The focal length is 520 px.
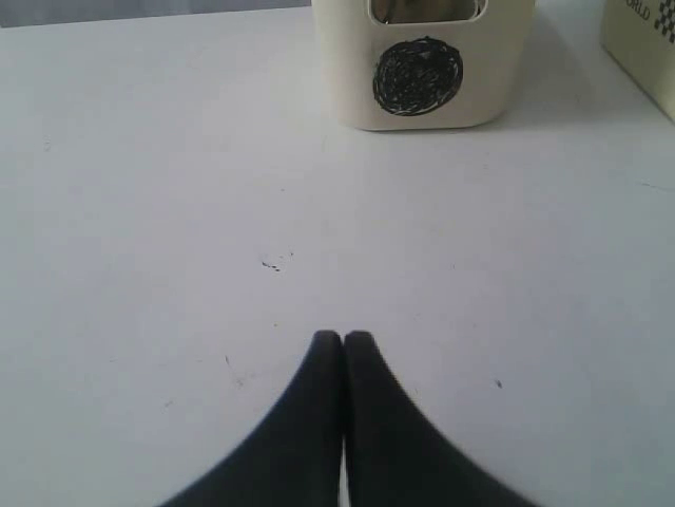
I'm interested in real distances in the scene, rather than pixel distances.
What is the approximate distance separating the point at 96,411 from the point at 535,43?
489 mm

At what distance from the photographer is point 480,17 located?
33.2cm

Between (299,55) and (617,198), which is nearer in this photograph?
(617,198)

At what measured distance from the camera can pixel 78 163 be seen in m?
0.397

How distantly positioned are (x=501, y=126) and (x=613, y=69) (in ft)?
0.457

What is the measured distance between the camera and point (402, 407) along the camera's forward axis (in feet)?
0.278

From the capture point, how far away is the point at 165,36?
0.569 m

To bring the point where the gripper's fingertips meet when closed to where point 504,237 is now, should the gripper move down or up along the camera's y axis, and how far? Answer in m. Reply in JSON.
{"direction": "up", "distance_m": 0.028}

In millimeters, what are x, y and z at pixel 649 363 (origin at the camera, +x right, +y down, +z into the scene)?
(145, 62, 242)

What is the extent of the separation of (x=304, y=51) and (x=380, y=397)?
486 mm

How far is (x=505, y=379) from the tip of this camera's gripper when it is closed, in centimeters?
14.7

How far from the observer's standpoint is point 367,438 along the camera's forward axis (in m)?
0.075

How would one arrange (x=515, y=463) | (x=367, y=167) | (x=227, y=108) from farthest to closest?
1. (x=227, y=108)
2. (x=367, y=167)
3. (x=515, y=463)

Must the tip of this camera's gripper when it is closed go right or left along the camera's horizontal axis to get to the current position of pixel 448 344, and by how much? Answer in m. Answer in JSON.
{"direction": "right", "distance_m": 0.054}

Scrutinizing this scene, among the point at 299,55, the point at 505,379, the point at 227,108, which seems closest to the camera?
the point at 505,379

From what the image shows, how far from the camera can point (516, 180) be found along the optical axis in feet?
1.166

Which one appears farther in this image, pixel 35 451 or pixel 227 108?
pixel 227 108

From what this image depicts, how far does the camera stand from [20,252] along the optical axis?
32.4cm

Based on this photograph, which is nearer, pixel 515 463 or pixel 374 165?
pixel 515 463

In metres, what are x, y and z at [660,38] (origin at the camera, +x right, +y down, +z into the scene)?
(0.235, -0.138, 0.378)

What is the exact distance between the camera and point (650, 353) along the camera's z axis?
247mm

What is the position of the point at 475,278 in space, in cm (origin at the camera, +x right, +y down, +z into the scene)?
(7.7, 2.7, 28.8)

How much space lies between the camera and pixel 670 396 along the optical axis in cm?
23.0

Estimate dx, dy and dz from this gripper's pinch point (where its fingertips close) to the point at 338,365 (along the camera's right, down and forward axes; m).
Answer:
(-0.001, -0.006, -0.022)

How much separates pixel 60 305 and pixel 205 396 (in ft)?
0.358

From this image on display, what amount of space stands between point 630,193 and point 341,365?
30.9 cm

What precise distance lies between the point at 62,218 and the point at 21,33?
0.374 metres
